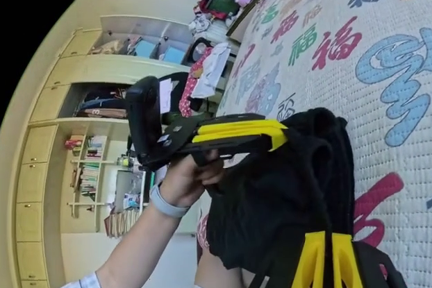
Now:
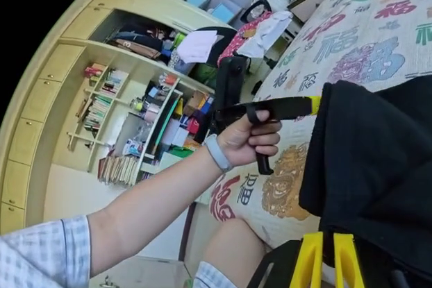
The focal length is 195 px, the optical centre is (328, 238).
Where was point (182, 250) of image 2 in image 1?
hidden
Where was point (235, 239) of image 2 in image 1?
[213, 264]
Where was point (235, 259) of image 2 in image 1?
[214, 279]
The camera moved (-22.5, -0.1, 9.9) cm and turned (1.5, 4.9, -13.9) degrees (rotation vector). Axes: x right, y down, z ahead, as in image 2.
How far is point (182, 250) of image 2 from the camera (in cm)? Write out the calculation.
Match in image 1: hidden, so can't triangulate
Depth ≈ 259.5 cm
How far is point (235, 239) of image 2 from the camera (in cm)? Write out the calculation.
Match in image 1: (213, 264)
Lens distortion: too large to triangulate
Depth ≈ 46.9 cm
